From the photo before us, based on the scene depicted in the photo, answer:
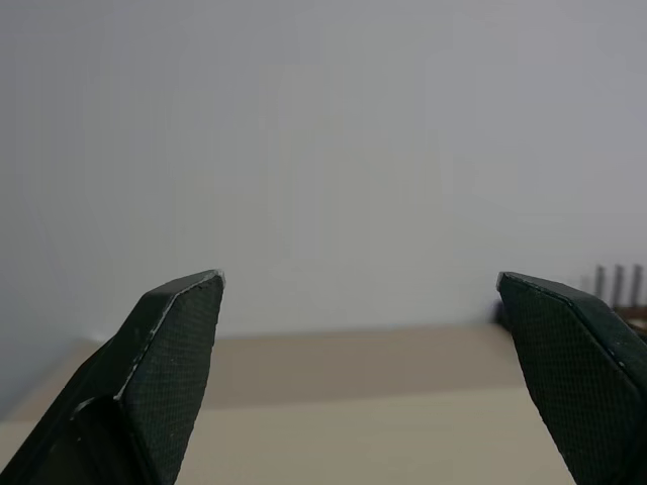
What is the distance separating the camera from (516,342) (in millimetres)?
95

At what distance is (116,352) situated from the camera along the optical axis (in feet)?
0.206

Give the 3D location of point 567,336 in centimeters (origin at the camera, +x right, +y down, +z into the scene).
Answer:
(4.5, 1.7, 7.3)

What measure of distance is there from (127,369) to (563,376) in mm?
77

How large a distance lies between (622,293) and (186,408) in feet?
2.852

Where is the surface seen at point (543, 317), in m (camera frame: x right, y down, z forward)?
(0.045, 0.015, 0.081)

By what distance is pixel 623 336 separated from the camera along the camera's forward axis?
6.6 cm

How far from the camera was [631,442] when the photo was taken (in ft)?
0.201

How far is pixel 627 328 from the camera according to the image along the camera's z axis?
2.66 inches

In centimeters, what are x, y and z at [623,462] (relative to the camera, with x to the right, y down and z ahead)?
(4.7, 3.5, 6.2)

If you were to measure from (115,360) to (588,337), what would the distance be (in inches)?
3.08

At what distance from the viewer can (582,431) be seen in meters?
0.069

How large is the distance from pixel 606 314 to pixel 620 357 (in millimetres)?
11

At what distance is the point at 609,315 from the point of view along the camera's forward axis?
0.071 metres

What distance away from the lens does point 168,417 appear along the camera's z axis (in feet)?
0.226

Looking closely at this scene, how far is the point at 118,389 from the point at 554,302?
0.257 ft

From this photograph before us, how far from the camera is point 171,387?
0.231ft
